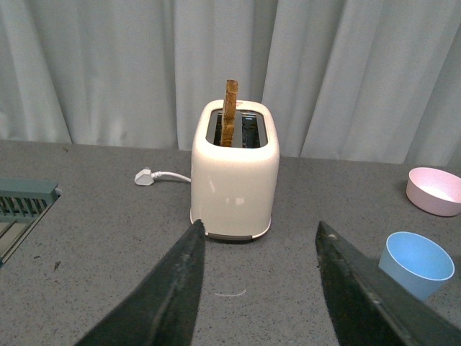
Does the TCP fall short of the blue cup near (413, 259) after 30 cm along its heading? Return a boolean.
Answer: false
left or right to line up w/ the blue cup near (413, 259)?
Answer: My answer: right.
